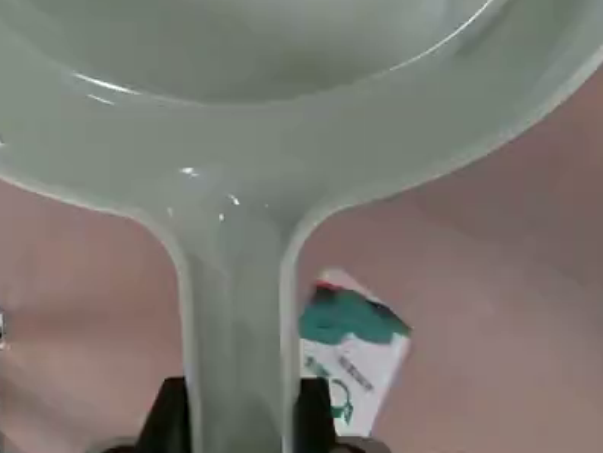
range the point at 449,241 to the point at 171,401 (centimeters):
36.9
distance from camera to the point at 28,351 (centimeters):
81.1
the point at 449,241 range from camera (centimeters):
47.3
